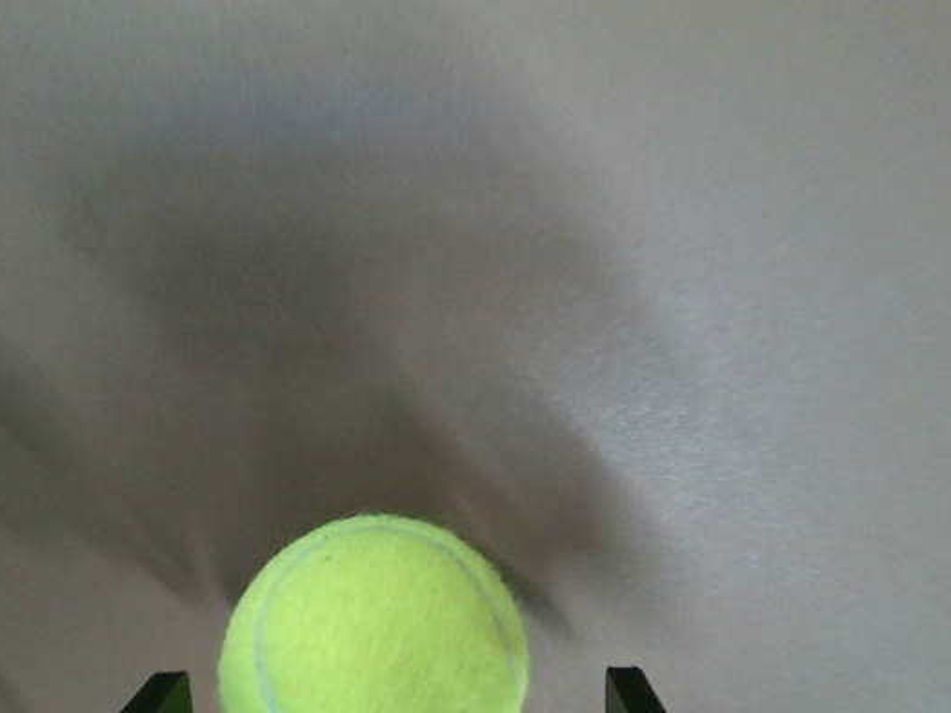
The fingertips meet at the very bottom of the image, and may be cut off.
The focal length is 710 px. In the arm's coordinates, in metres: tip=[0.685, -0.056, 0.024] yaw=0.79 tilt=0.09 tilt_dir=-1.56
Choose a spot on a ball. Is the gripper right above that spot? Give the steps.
Ball: at (373, 675)
Spot straight below the gripper: (400, 695)
Offset right in the picture ~ 0.001 m
Offset up in the picture ~ 0.028 m
Picture right, in the arm's axes = (cos(yaw), sin(yaw)) = (cos(0.79), sin(0.79)) = (0.704, 0.710)
Picture up, in the arm's axes = (-sin(yaw), cos(yaw)) = (-0.710, 0.704)
Move = offset right * picture right + offset up * picture up = 0.001 * (0.704, 0.710) + 0.028 * (-0.710, 0.704) = (-0.019, 0.020) m
Target = tip + move = (0.685, -0.056) + (-0.019, 0.020) = (0.666, -0.036) m
Length of the move = sqrt((-0.019)**2 + 0.020**2) = 0.028 m
Lined up (within 0.02 m)? 0.028 >= 0.02, so no
